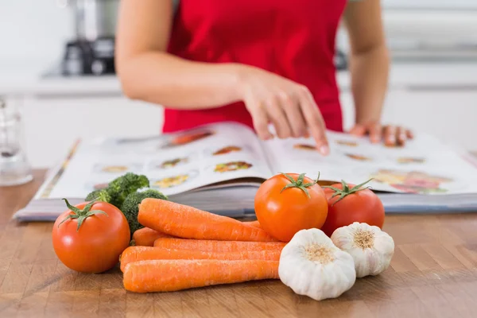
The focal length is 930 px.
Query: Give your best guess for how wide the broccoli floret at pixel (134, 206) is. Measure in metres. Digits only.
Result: 0.04
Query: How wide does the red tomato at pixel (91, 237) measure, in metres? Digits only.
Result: 0.07
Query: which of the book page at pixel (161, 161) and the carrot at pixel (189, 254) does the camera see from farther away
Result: book page
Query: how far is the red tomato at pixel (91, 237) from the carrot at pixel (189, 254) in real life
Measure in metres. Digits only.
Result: 0.09
